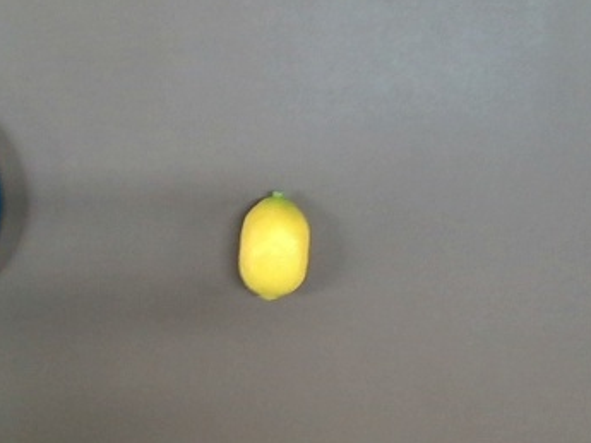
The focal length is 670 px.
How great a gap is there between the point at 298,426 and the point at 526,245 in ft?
0.89

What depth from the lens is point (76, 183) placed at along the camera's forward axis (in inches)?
23.44

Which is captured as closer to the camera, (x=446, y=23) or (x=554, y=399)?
(x=446, y=23)

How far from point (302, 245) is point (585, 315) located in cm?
27.7

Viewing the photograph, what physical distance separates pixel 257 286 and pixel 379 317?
0.13 m

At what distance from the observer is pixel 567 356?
61.7 centimetres

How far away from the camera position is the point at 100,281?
0.61 metres

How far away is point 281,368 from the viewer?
24.50 inches

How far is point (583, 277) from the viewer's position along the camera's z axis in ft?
1.98

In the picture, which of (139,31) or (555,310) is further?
(555,310)

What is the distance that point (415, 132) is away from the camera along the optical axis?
1.917 feet

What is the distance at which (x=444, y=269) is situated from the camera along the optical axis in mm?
604

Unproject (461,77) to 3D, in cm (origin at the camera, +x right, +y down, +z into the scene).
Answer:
(14.4, -12.4, 57.6)

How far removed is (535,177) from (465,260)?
0.316ft

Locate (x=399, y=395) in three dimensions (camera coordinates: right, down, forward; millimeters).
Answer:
(99, 165, 625)

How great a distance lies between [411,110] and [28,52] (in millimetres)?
339

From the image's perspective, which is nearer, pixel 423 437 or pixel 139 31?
pixel 139 31

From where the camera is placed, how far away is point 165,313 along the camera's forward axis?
0.61 metres

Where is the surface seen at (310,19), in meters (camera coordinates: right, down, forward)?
(0.013, -0.173, 0.569)

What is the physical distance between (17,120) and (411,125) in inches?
13.74

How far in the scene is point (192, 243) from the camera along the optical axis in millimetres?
604
